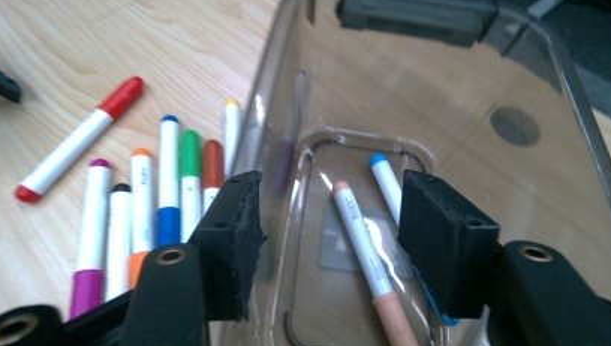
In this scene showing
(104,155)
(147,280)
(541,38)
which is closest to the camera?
(147,280)

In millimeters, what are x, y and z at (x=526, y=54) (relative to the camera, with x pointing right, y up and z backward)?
(134, 72, -197)

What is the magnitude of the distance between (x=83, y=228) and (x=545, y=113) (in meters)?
0.31

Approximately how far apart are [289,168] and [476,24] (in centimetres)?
16.4

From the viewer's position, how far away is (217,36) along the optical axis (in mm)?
349

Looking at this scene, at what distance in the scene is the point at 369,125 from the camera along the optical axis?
308 mm

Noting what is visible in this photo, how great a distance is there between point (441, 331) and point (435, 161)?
14.1 centimetres

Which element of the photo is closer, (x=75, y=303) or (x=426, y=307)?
(x=75, y=303)

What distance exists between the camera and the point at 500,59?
0.692 feet

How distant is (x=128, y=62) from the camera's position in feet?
1.06

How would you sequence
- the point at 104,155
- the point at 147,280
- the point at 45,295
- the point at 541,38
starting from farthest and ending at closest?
the point at 104,155, the point at 45,295, the point at 541,38, the point at 147,280

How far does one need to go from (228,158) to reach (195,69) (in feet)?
0.39

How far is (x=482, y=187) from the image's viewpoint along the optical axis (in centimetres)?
28.4

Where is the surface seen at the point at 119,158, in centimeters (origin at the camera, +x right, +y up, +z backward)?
(-15.7, 1.3, -27.1)

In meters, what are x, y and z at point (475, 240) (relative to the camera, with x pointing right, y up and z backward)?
(0.036, -0.014, -0.068)

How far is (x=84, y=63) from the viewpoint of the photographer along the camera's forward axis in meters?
0.32

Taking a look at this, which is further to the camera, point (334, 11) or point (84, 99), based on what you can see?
point (84, 99)

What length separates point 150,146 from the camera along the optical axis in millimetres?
279

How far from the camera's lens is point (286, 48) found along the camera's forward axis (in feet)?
0.55

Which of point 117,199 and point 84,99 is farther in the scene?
point 84,99

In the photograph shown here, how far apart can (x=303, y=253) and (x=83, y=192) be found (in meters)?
0.18

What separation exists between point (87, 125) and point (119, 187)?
70 millimetres

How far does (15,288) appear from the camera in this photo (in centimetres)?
21.9
